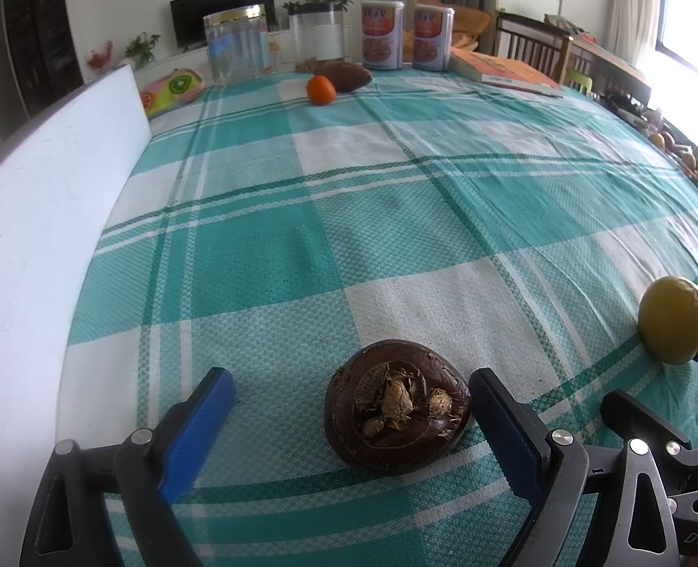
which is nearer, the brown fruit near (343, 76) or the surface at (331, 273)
surface at (331, 273)
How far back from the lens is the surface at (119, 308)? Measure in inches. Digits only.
5.3
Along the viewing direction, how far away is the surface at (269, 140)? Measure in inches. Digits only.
9.4
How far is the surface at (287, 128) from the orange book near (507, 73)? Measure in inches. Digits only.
16.0
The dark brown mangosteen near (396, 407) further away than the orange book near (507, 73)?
Nope
